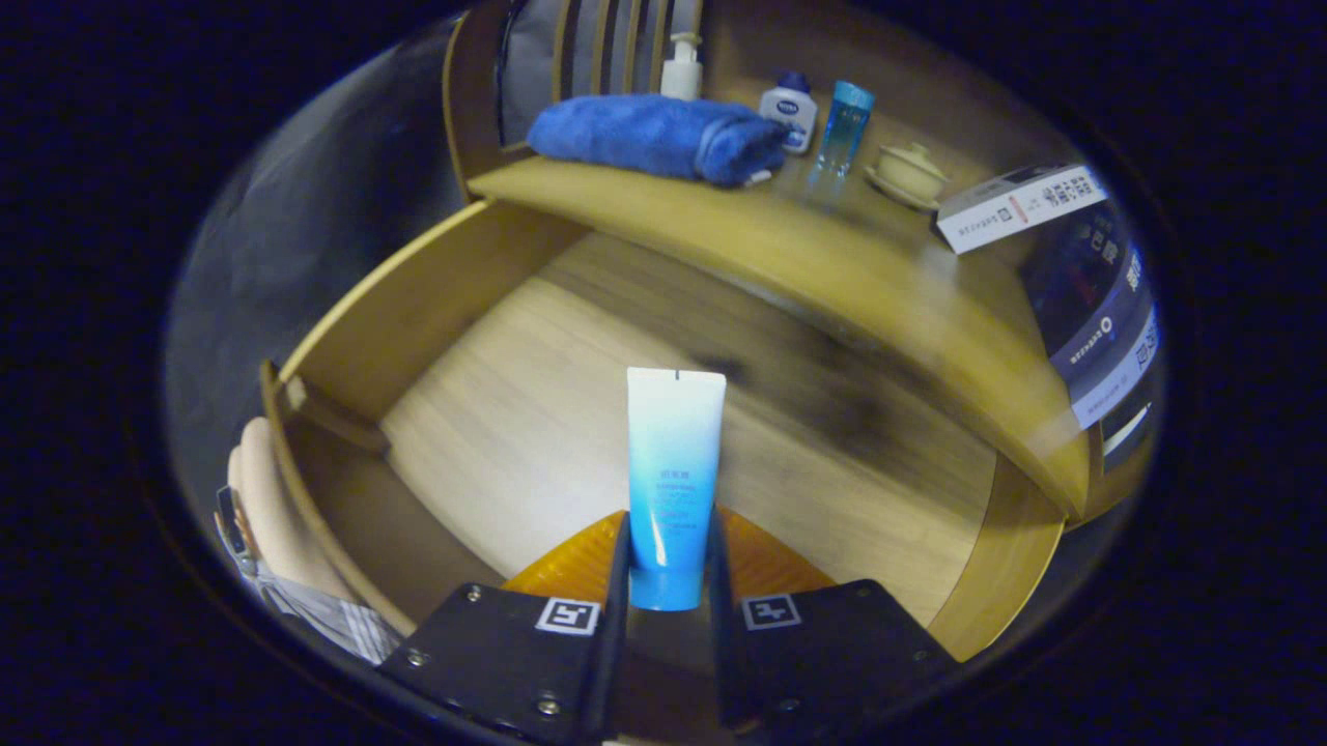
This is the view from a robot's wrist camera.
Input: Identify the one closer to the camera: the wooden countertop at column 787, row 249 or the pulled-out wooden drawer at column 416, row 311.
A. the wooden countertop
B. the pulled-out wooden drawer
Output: A.
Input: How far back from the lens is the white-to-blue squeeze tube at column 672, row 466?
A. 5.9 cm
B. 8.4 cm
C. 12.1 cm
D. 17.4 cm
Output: C.
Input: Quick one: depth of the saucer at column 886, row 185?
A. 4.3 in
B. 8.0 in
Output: B.
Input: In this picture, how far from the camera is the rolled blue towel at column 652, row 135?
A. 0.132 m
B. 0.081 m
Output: A.
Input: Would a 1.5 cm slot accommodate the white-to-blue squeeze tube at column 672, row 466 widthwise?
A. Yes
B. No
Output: B.
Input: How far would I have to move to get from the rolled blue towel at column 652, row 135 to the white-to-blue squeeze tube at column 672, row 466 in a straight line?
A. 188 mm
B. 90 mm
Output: A.
